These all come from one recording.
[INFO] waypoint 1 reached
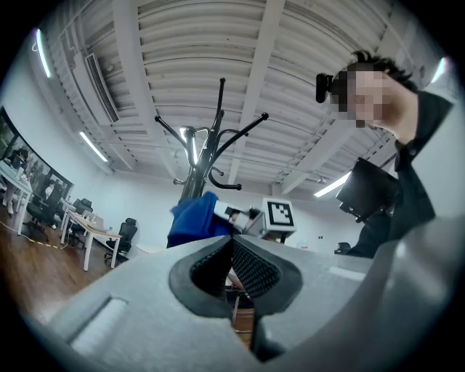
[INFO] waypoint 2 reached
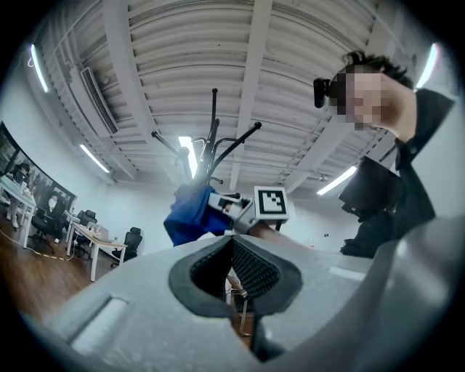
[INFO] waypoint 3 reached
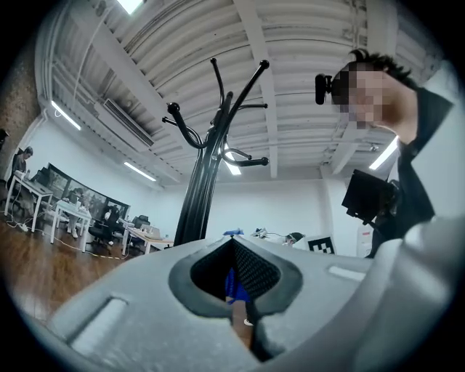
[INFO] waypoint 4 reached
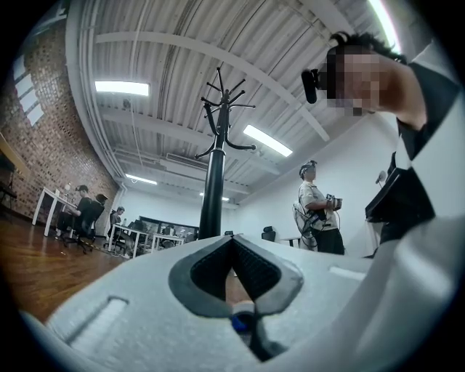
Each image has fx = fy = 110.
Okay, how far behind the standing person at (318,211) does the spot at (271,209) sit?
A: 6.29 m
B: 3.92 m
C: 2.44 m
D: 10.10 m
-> C
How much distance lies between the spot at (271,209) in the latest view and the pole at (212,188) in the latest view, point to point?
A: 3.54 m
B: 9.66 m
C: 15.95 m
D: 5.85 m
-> A
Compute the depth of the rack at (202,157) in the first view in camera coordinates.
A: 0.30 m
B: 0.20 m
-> A
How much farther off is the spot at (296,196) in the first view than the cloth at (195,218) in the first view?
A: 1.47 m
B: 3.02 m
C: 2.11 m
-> B
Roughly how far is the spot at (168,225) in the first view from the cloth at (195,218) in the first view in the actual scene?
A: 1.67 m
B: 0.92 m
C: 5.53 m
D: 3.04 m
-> D
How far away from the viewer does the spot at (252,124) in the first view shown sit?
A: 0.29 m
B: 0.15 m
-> A
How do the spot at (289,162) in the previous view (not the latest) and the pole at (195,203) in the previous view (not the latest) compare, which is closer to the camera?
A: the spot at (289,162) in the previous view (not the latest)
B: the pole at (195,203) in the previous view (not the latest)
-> B
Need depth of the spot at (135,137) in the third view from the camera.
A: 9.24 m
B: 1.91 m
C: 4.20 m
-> B
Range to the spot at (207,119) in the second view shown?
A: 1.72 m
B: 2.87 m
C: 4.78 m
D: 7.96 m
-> A
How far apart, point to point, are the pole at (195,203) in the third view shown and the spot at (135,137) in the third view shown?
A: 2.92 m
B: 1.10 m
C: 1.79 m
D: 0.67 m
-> A
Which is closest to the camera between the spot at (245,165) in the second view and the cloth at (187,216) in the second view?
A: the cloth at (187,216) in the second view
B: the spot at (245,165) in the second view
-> A
